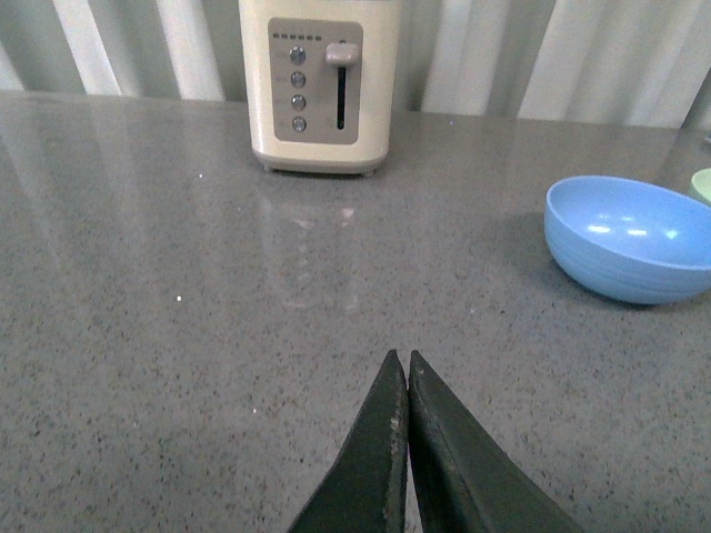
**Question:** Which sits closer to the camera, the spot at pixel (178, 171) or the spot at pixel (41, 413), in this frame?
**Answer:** the spot at pixel (41, 413)

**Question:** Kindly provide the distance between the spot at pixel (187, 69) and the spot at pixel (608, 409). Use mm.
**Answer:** approximately 706 mm

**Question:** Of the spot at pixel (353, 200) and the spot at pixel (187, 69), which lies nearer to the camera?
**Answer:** the spot at pixel (353, 200)

